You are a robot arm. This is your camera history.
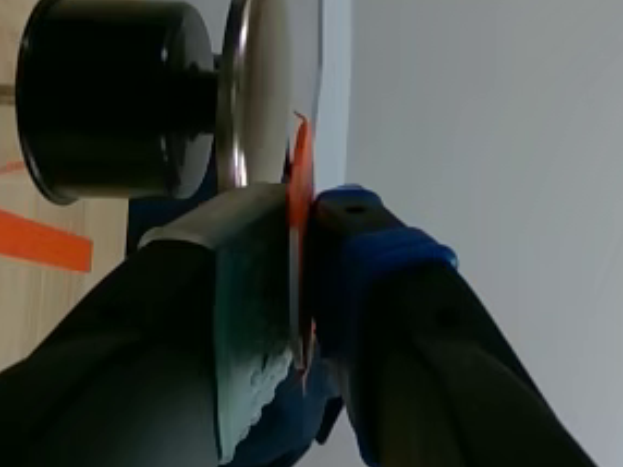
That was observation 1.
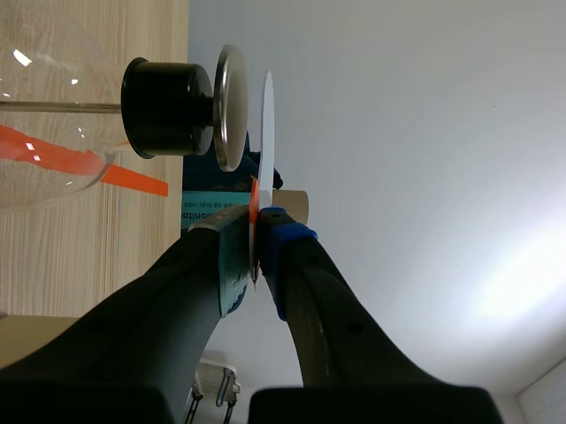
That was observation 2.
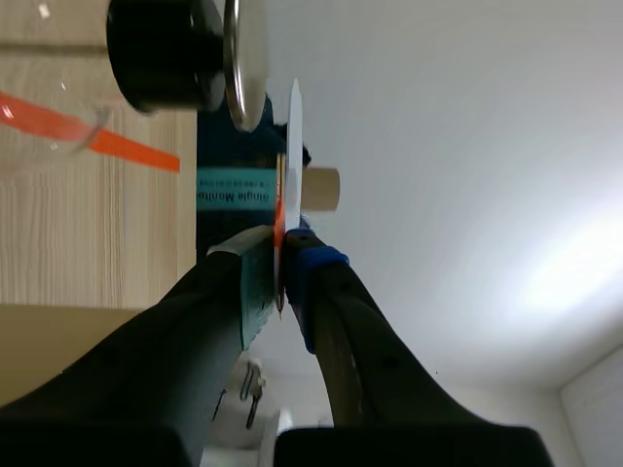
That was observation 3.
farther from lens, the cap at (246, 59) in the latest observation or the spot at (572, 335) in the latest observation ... spot at (572, 335) in the latest observation
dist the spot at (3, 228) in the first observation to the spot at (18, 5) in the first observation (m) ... 0.104
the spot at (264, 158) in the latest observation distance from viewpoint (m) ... 0.606
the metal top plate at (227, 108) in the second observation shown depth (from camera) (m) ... 0.124
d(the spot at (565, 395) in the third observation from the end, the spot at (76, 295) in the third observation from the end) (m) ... 0.978
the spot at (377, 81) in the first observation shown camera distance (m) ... 0.997
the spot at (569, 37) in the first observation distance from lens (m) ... 0.940
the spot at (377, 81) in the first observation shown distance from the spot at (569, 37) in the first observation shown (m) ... 0.226
